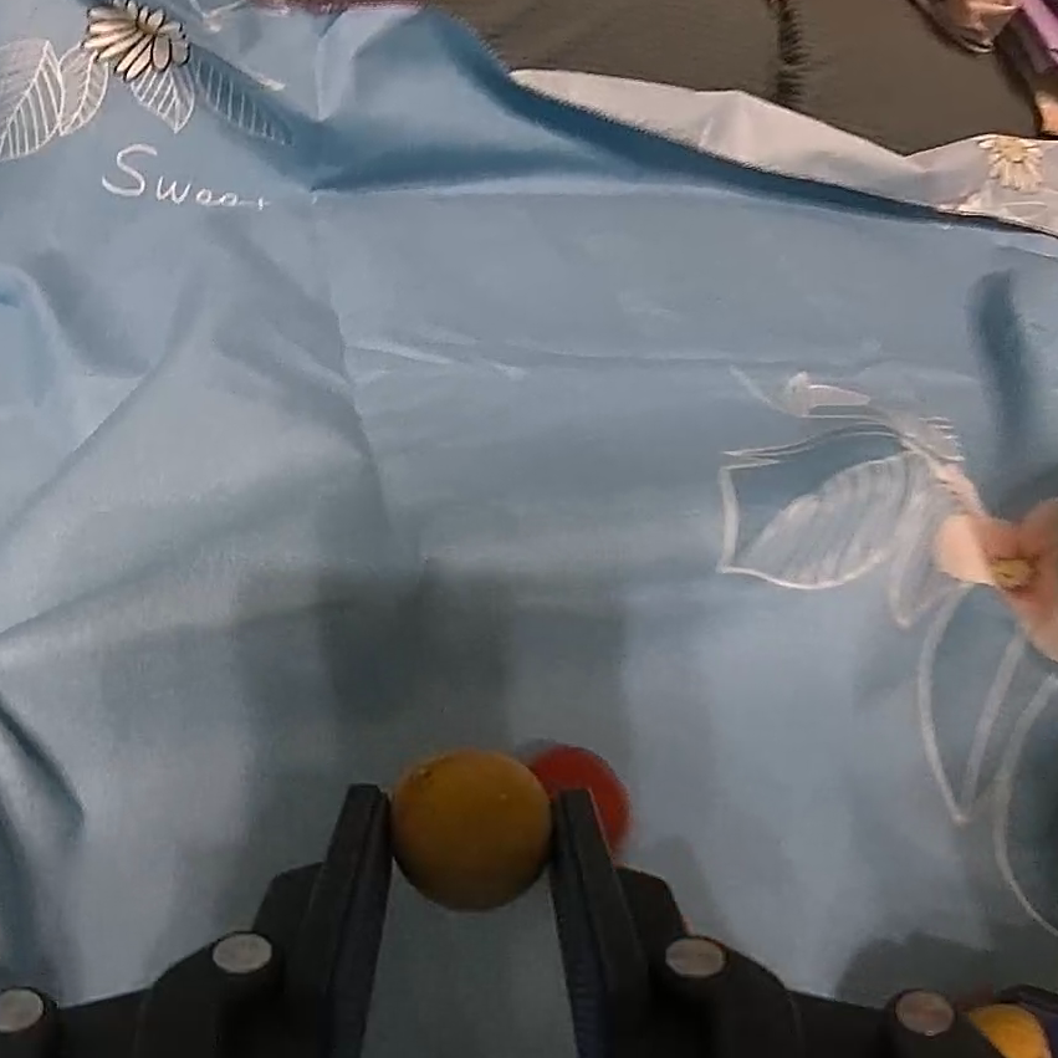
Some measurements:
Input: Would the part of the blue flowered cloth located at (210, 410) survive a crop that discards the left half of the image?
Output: no
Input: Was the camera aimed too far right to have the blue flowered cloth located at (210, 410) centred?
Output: yes
